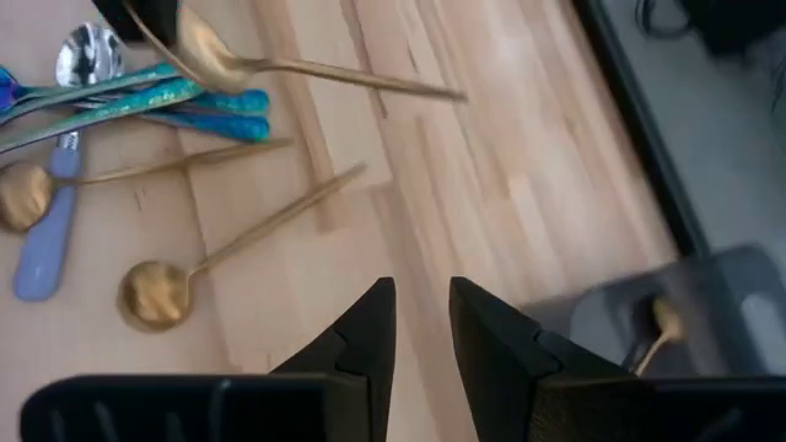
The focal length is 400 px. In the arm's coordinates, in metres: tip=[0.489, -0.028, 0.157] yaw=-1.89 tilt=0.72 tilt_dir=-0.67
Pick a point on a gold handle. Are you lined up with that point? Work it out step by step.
Gold handle: pixel (211, 157)
Spot straight below the gripper: (335, 325)
Error right in the image ~ -0.086 m
Error up in the image ~ 0.103 m
Image right, in the arm's axes = (cos(yaw), sin(yaw)) = (cos(-1.89), sin(-1.89)) = (-0.314, -0.949)
Image up, in the arm's axes = (-sin(yaw), cos(yaw)) = (0.949, -0.314)
Move = error right * image right + error up * image up = -0.086 * (-0.314, -0.949) + 0.103 * (0.949, -0.314) = (0.125, 0.049) m
Goal = tip + move = (0.489, -0.028) + (0.125, 0.049) = (0.614, 0.021) m
Length of the move = sqrt(0.125**2 + 0.049**2) = 0.134 m
Lined up (within 0.02 m)? 0.134 >= 0.02, so no
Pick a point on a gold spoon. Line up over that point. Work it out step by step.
Gold spoon: pixel (154, 295)
Spot straight below the gripper: (335, 325)
Error right in the image ~ -0.105 m
Error up in the image ~ 0.014 m
Image right, in the arm's axes = (cos(yaw), sin(yaw)) = (cos(-1.89), sin(-1.89)) = (-0.314, -0.949)
Image up, in the arm's axes = (-sin(yaw), cos(yaw)) = (0.949, -0.314)
Move = error right * image right + error up * image up = -0.105 * (-0.314, -0.949) + 0.014 * (0.949, -0.314) = (0.046, 0.095) m
Goal = tip + move = (0.489, -0.028) + (0.046, 0.095) = (0.535, 0.067) m
Length of the move = sqrt(0.046**2 + 0.095**2) = 0.106 m
Lined up before moving (within 0.02 m)? 0.106 >= 0.02, so no
